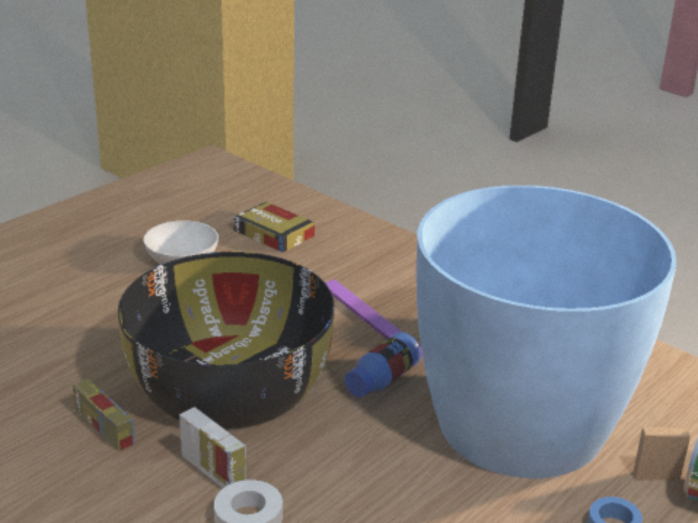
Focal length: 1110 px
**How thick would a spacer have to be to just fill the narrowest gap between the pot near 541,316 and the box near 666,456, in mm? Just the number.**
23

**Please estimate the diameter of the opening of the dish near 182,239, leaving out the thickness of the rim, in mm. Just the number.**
91

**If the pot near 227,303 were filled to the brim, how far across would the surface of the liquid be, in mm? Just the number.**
221

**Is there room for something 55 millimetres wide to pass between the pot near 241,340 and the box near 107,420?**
No

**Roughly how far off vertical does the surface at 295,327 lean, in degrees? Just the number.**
25

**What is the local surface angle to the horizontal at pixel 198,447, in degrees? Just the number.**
90

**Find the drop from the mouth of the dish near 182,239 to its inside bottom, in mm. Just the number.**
26

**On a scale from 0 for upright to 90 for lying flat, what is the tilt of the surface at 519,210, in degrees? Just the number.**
2

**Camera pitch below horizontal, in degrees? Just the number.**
30

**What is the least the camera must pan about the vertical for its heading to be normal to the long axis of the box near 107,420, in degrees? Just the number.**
50

